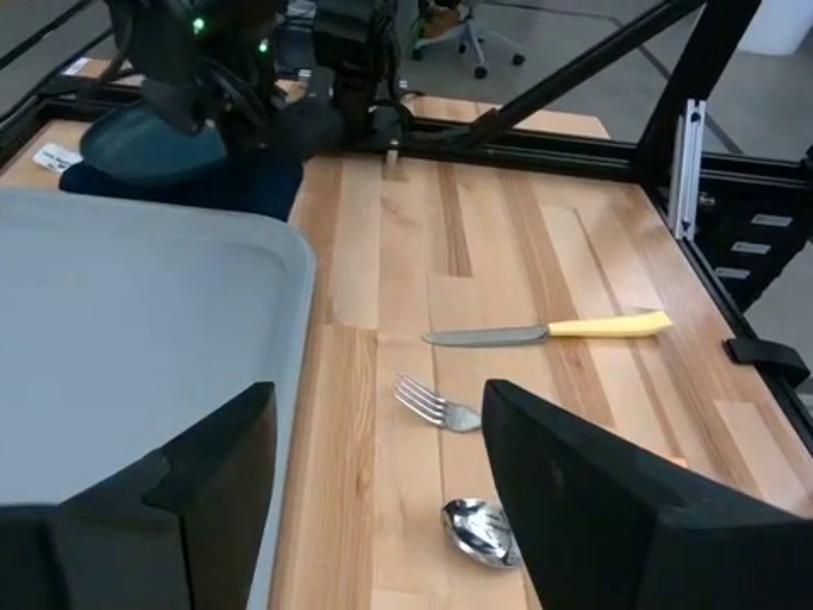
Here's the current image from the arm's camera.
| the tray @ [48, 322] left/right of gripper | left |
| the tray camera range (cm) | 42.4 |
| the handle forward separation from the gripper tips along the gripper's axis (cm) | 34.1 |
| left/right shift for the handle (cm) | right 25.2 |
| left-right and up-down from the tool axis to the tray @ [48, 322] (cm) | left 23.5 / down 9.8 |
